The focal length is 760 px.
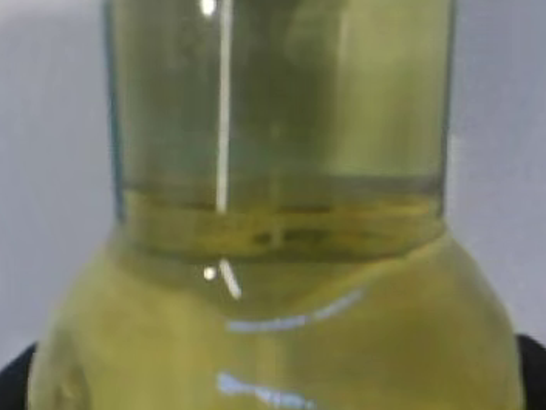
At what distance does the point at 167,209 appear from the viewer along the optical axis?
0.130 meters

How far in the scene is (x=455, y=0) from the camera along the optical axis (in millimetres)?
120

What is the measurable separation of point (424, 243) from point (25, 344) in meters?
0.074

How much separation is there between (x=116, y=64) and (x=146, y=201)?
0.93 inches

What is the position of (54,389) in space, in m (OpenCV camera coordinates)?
(-0.030, 0.025, 0.104)

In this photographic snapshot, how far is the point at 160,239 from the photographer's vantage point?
5.14 inches

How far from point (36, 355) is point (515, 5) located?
0.091m

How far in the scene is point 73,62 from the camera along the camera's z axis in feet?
0.402

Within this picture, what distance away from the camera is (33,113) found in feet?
0.411

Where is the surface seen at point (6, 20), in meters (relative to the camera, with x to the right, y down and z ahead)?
(-0.042, -0.029, 0.120)

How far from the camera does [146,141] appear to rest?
0.127 metres

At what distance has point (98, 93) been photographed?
0.124m

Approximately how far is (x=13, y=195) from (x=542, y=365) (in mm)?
88

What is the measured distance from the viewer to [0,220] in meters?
0.131

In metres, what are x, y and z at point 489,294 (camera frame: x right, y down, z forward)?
(0.039, 0.016, 0.135)

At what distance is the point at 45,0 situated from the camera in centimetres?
11.9

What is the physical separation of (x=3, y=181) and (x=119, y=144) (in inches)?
0.82
